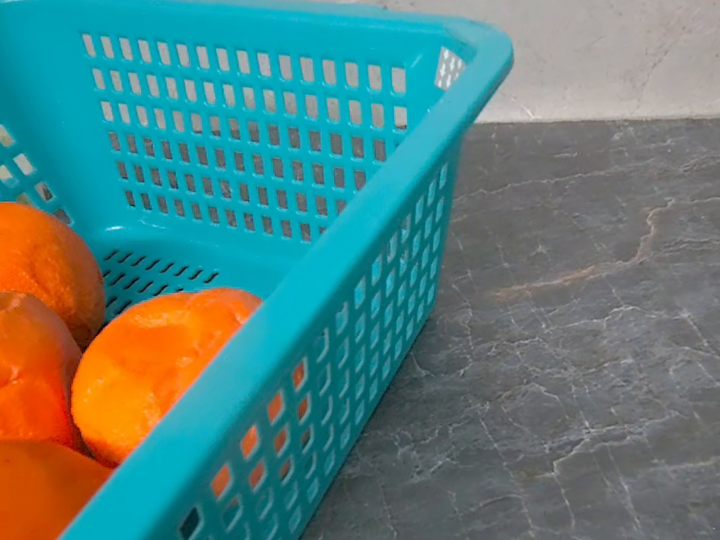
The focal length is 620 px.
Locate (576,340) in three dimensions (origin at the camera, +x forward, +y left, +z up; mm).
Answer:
(252, -92, -28)

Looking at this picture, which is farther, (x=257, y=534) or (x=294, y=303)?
(x=257, y=534)

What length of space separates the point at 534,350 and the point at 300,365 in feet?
0.409

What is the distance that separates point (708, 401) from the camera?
0.214 metres

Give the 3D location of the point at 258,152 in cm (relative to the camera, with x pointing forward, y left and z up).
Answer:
(31.4, 4.2, 4.8)

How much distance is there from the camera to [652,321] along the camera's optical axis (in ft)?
0.827

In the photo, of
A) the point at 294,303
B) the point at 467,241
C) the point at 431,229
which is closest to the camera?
the point at 294,303

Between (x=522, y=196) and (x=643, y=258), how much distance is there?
0.081m

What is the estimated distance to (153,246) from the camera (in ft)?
1.147

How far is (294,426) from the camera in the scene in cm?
17.2

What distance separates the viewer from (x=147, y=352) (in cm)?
20.6

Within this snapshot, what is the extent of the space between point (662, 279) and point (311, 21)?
0.604ft

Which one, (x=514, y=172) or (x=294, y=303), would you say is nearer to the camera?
(x=294, y=303)

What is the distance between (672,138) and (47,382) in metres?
0.333

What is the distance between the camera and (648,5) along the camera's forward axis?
1.244 ft

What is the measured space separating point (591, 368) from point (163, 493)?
17.9 cm

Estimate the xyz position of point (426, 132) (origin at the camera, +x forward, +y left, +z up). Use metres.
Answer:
(0.195, -0.021, 0.038)

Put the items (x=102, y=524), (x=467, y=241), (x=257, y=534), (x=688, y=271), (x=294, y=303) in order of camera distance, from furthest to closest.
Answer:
(x=467, y=241) > (x=688, y=271) > (x=257, y=534) > (x=294, y=303) > (x=102, y=524)

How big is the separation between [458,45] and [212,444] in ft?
0.566

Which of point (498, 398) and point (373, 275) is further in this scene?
point (498, 398)

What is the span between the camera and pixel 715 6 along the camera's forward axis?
36.9 centimetres

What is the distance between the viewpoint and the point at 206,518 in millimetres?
144

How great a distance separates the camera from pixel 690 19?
1.240 ft
